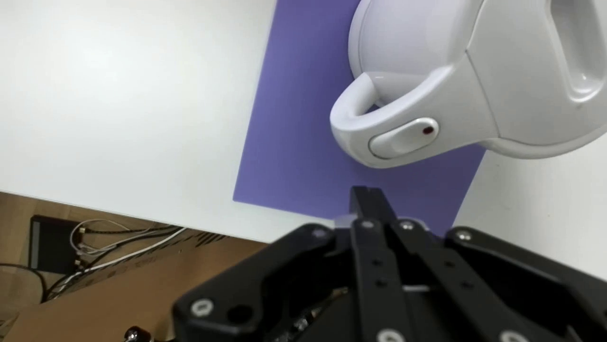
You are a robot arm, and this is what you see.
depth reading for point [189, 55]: 12.3 inches
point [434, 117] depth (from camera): 7.1 inches
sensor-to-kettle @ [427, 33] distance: 7.5 inches
